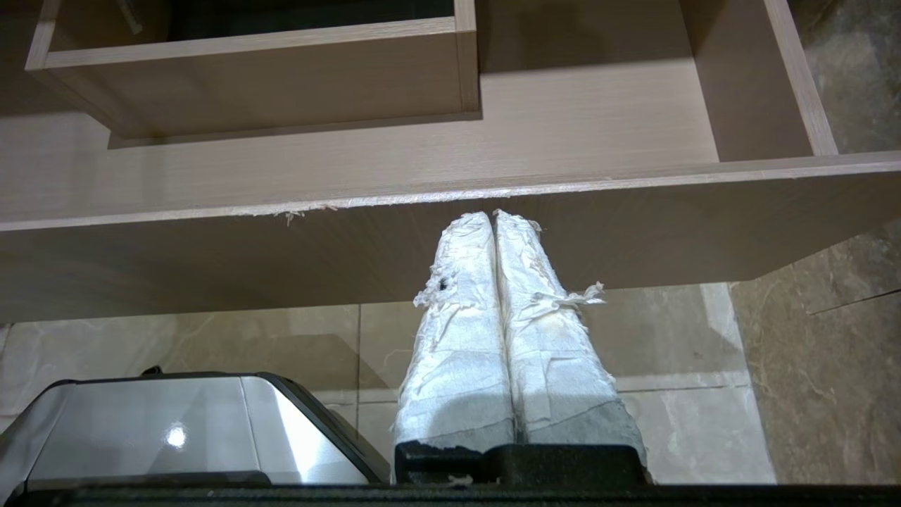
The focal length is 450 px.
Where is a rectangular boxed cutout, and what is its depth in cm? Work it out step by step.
Location: (281, 77)
Endpoints: (29, 72), (477, 72)
Size in pixels = 477 - 29 = 448 px
Real size ≈ 40.2 cm
Depth = focal length * real size / size in pixels = 450 * 40.2 / 448 = 40.4 cm
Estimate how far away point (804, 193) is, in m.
0.263
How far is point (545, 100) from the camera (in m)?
0.482
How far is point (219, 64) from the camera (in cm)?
40.4
